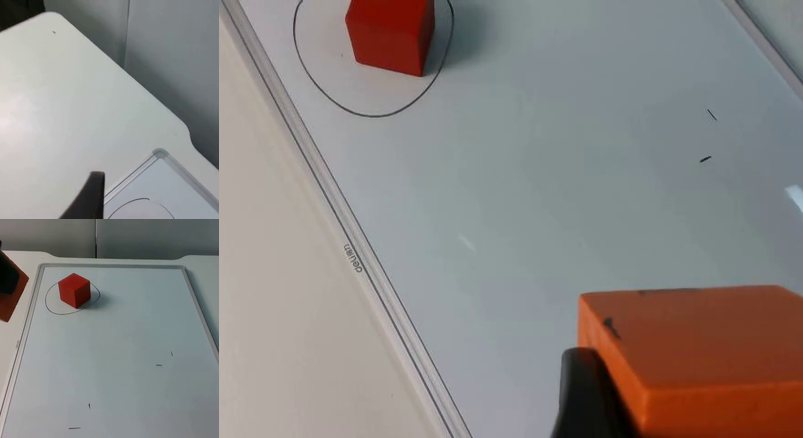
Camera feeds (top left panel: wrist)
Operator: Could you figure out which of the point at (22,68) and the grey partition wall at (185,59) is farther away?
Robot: the point at (22,68)
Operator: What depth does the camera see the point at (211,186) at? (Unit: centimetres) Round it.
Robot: 51 centimetres
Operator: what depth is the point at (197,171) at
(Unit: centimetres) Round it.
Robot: 52 centimetres
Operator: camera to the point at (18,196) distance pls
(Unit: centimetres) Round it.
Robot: 48 centimetres
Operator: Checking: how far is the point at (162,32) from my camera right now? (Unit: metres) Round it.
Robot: 0.56 metres
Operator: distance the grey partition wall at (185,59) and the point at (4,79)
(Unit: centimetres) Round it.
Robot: 40 centimetres
